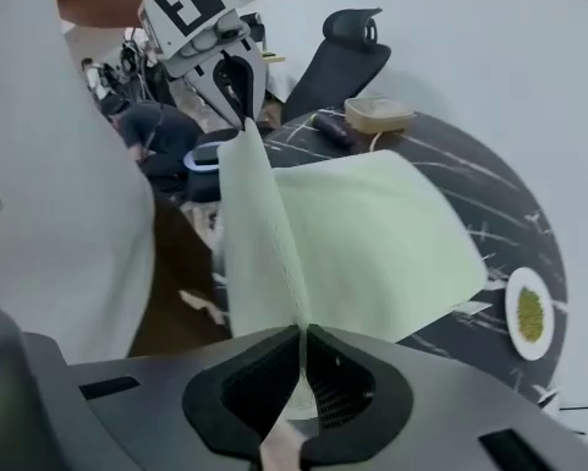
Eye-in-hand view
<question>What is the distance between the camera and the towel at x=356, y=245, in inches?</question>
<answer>approx. 9.4 in</answer>
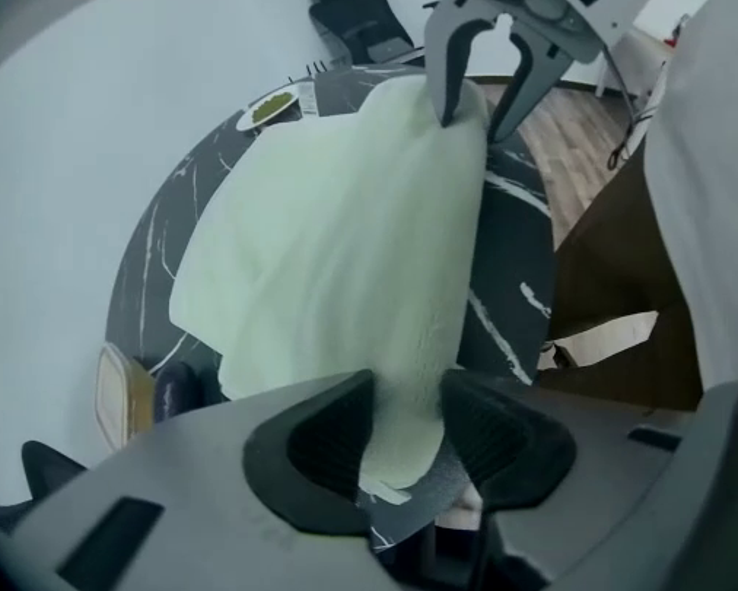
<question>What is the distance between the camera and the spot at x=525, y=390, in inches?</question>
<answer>approx. 2.4 in</answer>
